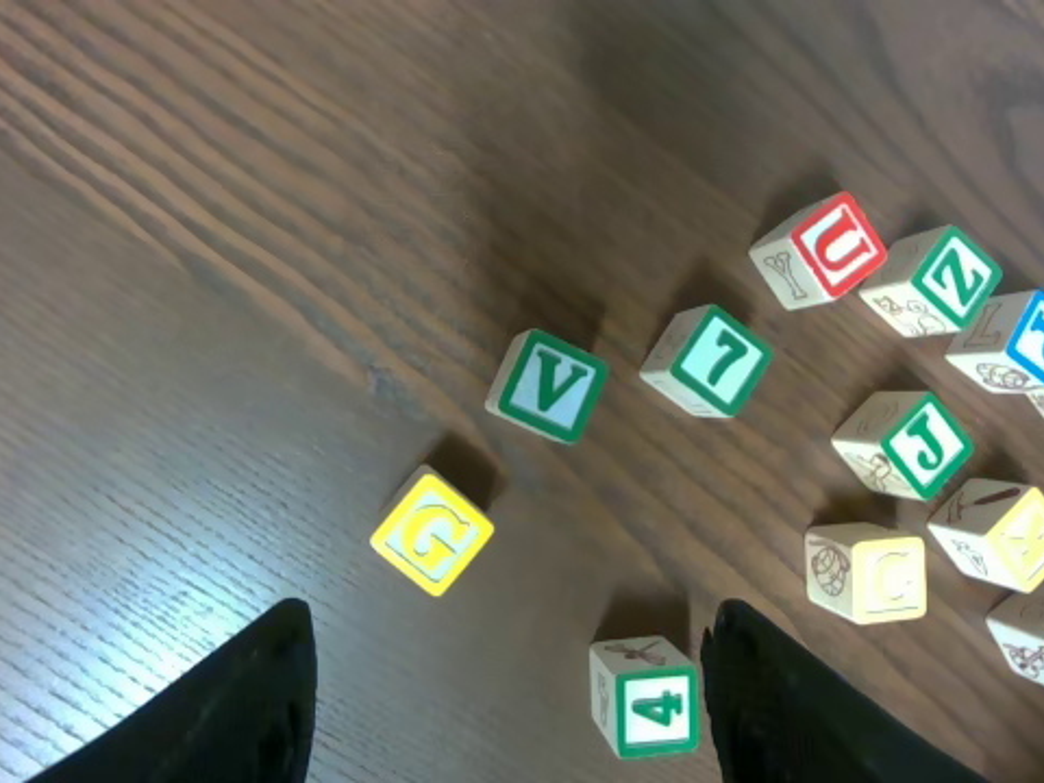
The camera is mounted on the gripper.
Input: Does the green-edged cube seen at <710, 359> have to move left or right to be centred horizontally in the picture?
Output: Left.
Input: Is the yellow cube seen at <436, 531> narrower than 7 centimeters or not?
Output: Yes.
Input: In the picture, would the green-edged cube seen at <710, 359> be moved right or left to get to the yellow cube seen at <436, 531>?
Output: Left.
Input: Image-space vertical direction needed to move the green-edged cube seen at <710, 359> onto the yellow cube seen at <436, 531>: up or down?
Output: Down.
